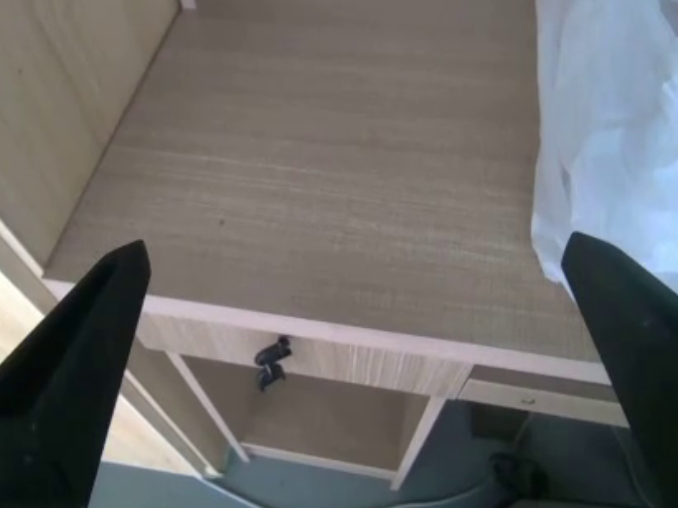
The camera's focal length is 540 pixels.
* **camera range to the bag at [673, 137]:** 11.2 inches.
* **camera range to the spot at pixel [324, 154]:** 17.8 inches.
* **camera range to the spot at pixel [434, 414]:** 23.4 inches.
